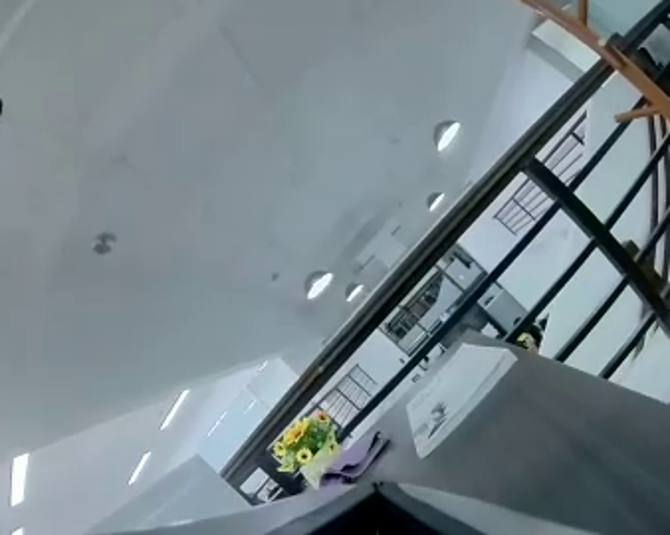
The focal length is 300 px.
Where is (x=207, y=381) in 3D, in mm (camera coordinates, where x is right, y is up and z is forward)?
(-1600, -1321, 3404)

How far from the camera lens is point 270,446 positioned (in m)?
0.945

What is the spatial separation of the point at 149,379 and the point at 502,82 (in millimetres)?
5927

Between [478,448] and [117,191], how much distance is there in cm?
324.2

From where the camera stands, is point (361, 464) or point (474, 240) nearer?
point (361, 464)

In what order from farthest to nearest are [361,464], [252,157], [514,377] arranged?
1. [252,157]
2. [361,464]
3. [514,377]

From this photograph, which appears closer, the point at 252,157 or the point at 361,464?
the point at 361,464

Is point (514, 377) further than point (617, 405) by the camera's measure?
Yes

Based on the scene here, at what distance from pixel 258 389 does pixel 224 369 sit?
7.021ft

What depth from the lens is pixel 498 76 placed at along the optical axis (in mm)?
3876

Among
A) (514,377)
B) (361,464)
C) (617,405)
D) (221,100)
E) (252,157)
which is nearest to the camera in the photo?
(617,405)

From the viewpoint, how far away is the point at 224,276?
169.38 inches

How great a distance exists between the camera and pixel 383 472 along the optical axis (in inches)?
15.52

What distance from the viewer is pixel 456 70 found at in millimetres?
3884

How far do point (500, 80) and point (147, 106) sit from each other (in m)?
4.504

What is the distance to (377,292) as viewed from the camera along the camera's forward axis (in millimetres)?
906

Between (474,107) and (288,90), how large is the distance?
9.742ft

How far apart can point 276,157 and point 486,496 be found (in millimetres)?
3932

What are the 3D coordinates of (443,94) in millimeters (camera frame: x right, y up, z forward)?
(1495, 2643, 4158)

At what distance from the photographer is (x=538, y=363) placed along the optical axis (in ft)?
0.884

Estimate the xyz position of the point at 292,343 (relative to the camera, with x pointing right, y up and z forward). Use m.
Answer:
(-0.867, -1.480, 5.812)

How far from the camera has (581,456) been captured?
122 millimetres

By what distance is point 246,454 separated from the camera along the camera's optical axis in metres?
0.944
